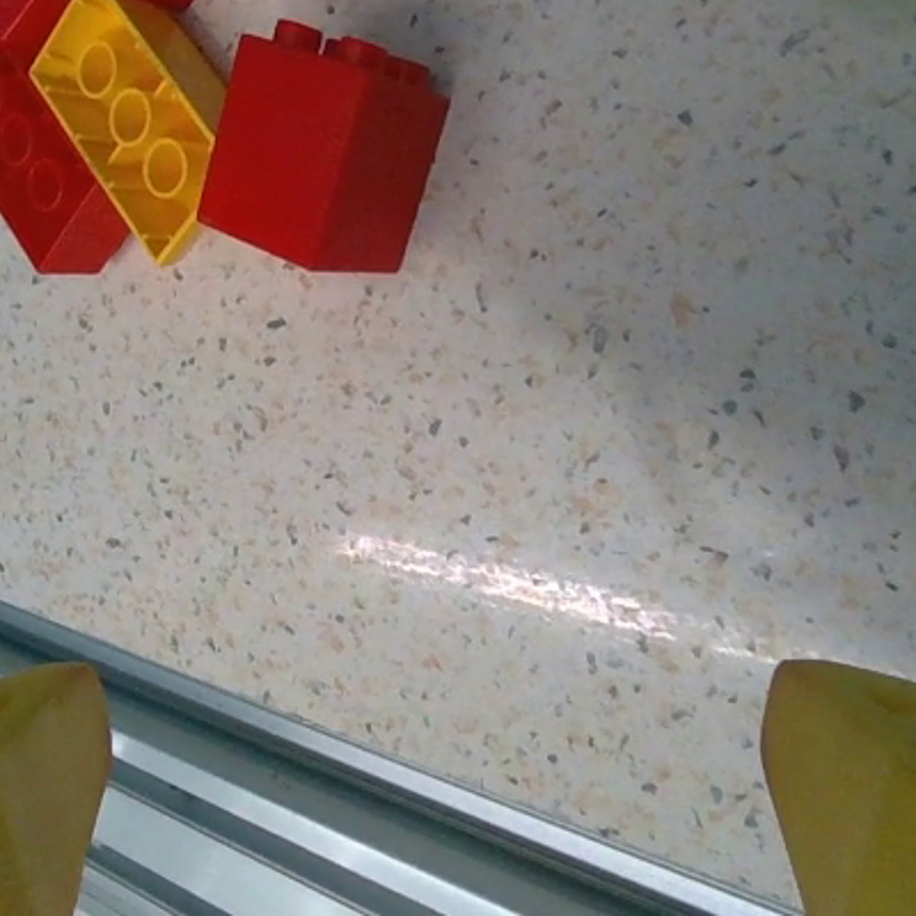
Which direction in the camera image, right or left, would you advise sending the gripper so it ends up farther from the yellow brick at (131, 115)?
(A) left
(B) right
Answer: B
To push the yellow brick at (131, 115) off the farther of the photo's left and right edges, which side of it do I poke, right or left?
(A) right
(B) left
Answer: B
